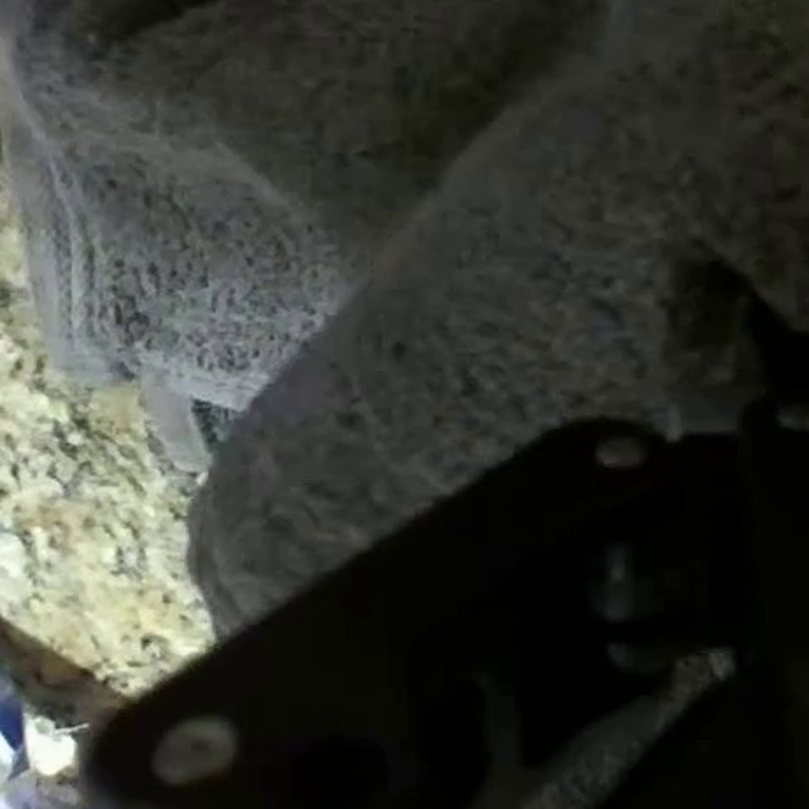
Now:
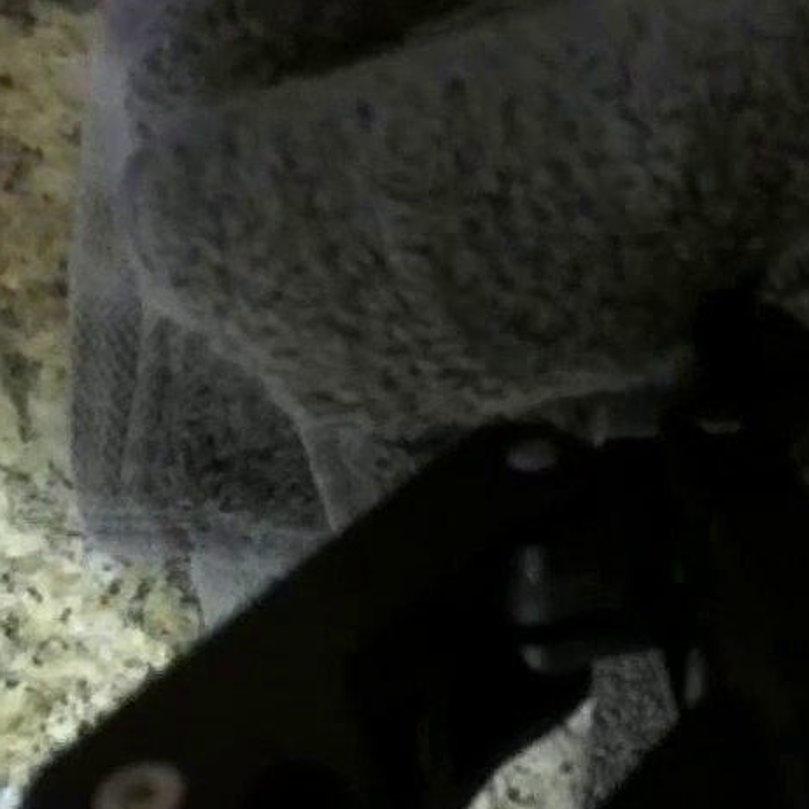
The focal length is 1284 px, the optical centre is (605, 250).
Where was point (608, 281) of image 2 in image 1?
moved
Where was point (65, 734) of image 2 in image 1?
[4, 476]
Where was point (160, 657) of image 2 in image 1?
[62, 414]
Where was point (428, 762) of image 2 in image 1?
on the gripper
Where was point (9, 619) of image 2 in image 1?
out of view
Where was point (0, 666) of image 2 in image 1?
out of view
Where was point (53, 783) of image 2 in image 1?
on the gripper
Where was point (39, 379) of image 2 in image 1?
out of view
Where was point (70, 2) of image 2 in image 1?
out of view
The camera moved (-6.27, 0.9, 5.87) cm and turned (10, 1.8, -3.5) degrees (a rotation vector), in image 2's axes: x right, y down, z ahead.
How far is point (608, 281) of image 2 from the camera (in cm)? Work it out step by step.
In image 1: it moved, so can't triangulate
Depth ≈ 14.4 cm
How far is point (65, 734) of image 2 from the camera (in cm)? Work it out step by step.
In image 1: (4, 476)
Lens distortion: small
Corrected for the turn = (4, 476) rotated by (-10, -1.8, 3.5) degrees = (-96, 681)
Shift in x = -96 - 65 = -161 px
Pixels from centre = -96 - 605 = -701 px
Depth = (focal length × move right - pixels from centre × move ahead) / shift = (1284 × (-6.27) - (-701) × 5.87) / (-161) = (-8050.68 - (-4114.87)) / (-161) = -3935.81 / (-161) = 24.4 cm
